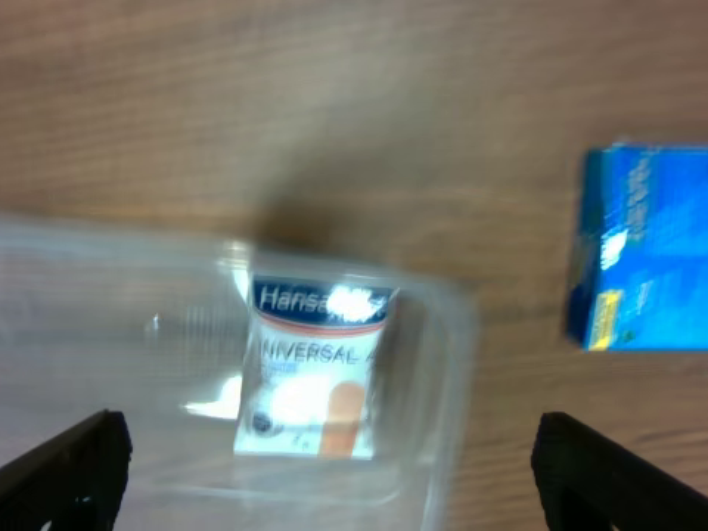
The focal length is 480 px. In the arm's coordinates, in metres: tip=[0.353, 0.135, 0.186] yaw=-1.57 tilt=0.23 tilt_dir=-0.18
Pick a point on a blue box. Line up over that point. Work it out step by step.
Blue box: pixel (671, 196)
Spot straight below the gripper: (312, 255)
Error right in the image ≈ 0.191 m
Error up in the image ≈ 0.038 m
Image right, in the arm's axes = (cos(yaw), sin(yaw)) = (cos(-1.57), sin(-1.57)) = (0.001, -1.000)
Image up, in the arm's axes = (-sin(yaw), cos(yaw)) = (1.000, 0.001)
Move = error right × image right + error up × image up = 0.191 × (0.001, -1.000) + 0.038 × (1.000, 0.001) = (0.038, -0.191) m
Goal = tip + move = (0.353, 0.135) + (0.038, -0.191) = (0.391, -0.056) m
Distance to move = √(0.038² + (-0.191)²) = 0.195 m
Already lined up (within 0.02 m)? 0.195 ≥ 0.02, so no
